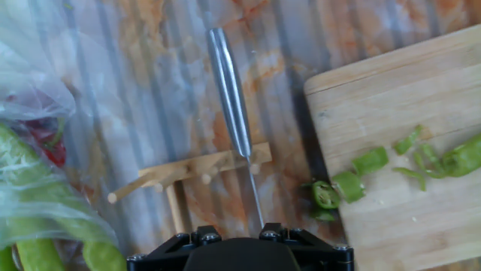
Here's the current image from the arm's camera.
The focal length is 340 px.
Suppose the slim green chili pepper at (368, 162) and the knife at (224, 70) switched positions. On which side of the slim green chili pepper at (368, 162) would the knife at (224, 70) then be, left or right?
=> Right.
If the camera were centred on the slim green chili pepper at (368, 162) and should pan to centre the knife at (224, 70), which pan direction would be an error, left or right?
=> Right.
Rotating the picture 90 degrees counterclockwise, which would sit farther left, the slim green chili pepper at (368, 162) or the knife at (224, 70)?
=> The knife.
